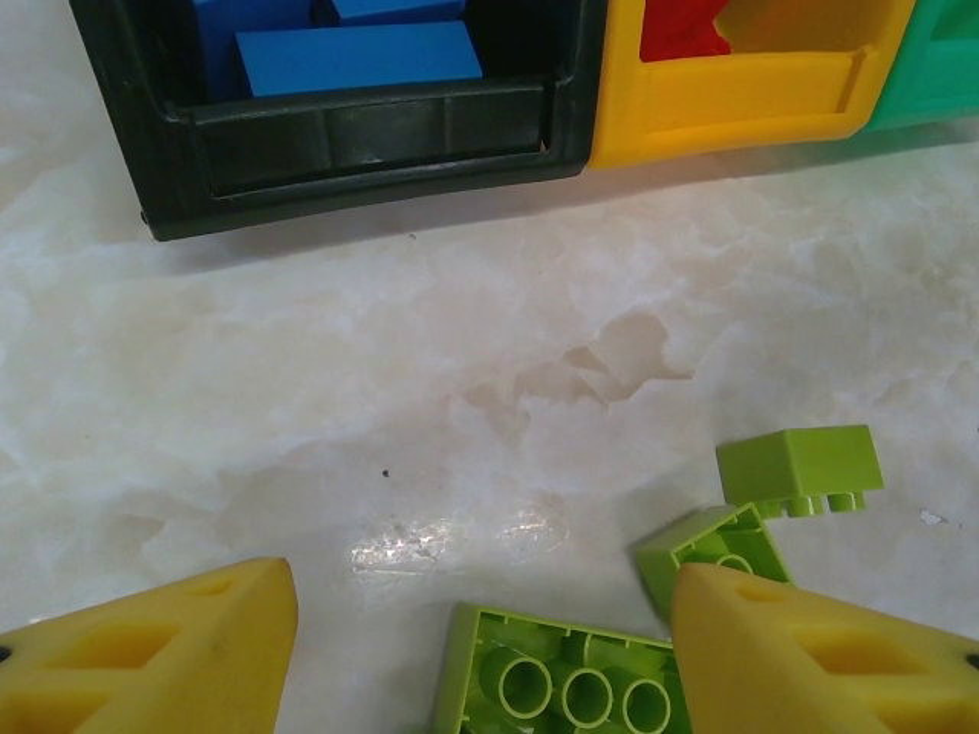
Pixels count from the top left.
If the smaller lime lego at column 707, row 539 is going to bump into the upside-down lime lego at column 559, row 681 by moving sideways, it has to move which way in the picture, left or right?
left
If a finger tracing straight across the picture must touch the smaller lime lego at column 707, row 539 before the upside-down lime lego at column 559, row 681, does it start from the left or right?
right
